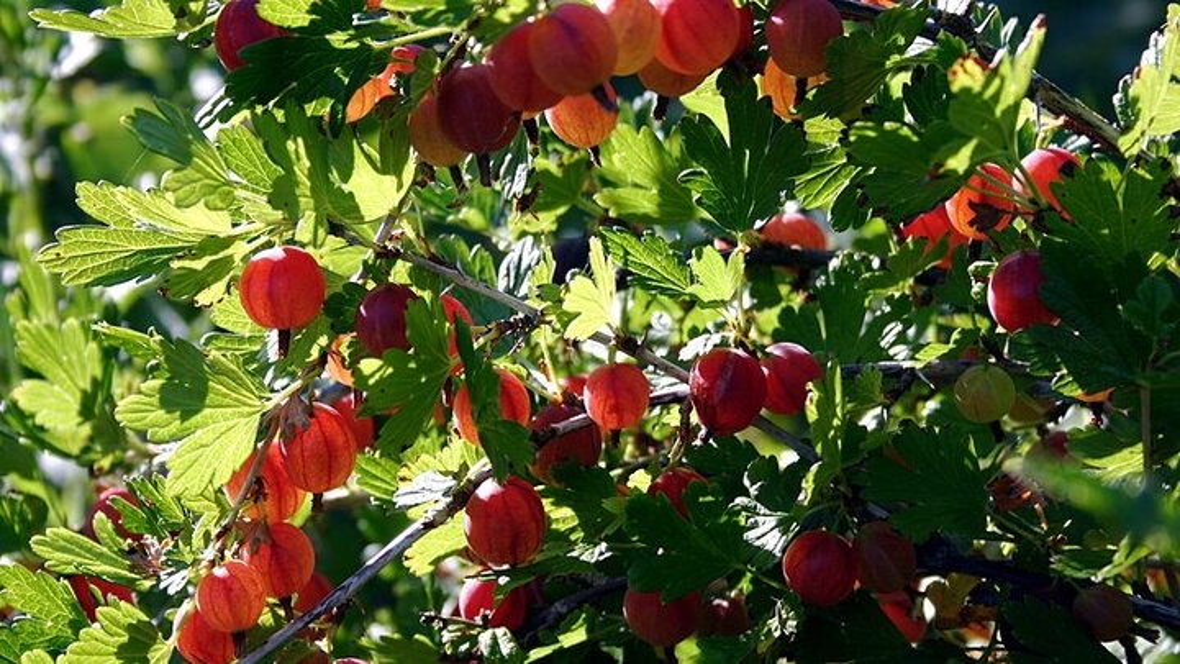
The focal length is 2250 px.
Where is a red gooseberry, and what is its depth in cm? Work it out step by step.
Pixel: (505, 522)
Edges: (502, 564), (508, 477)
Size in pixels = sqrt((508 - 502)^2 + (564 - 477)^2) = 87 px
Real size ≈ 1.8 cm
Depth = focal length * real size / size in pixels = 2250 * 1.8 / 87 = 46.6 cm
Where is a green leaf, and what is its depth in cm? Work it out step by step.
Pixel: (197, 415)
Edges: (182, 341), (213, 487)
Size in pixels = sqrt((213 - 182)^2 + (487 - 341)^2) = 149 px
Real size ≈ 3.2 cm
Depth = focal length * real size / size in pixels = 2250 * 3.2 / 149 = 48.3 cm
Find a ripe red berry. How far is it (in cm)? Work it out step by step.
Pixel: (726, 389)
Edges: (726, 348), (726, 435)
Size in pixels = 435 - 348 = 87 px
Real size ≈ 1.9 cm
Depth = focal length * real size / size in pixels = 2250 * 1.9 / 87 = 49.1 cm
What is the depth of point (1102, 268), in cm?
45.4
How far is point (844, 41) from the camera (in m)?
0.464
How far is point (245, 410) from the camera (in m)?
0.484
